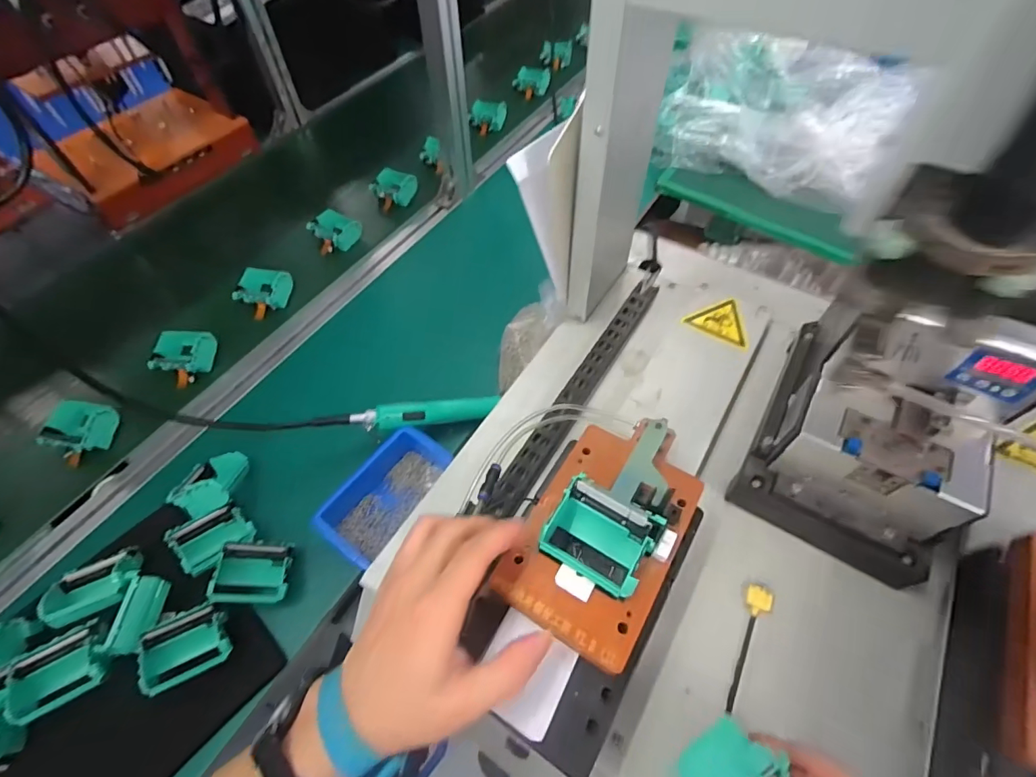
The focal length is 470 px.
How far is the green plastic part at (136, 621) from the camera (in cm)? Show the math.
Endpoints: (153, 575), (115, 657)
Actual size ≈ 8.6 cm
Size in pixels = √((153 − 115)² + (657 − 575)²) = 90 px
Distance = focal length × actual size / size in pixels = 470 × 8.6 / 90 = 44.9 cm
